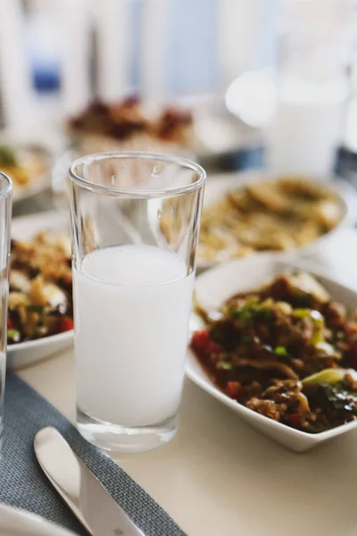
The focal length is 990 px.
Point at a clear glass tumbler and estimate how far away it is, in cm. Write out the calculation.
Pixel: (133, 292)
Opposite edges: (125, 450), (138, 153)
Apparent span = sqrt((138 - 125)^2 + (450 - 153)^2) = 297 px
Physical span ≈ 15.0 cm
Depth = focal length * physical span / apparent span = 990 * 15.0 / 297 = 50.0 cm
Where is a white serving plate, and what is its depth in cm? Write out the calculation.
Pixel: (52, 341)
Opposite edges: (34, 361), (41, 213)
Apparent span = sqrt((41 - 34)^2 + (361 - 213)^2) = 148 px
Physical span ≈ 8.5 cm
Depth = focal length * physical span / apparent span = 990 * 8.5 / 148 = 56.9 cm
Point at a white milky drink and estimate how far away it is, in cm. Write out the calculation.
Pixel: (130, 334)
Opposite edges: (127, 425), (136, 247)
Apparent span = sqrt((136 - 127)^2 + (425 - 247)^2) = 178 px
Physical span ≈ 9.0 cm
Depth = focal length * physical span / apparent span = 990 * 9.0 / 178 = 50.1 cm
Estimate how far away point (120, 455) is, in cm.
51.4
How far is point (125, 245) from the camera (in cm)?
51.3
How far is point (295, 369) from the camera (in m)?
0.55
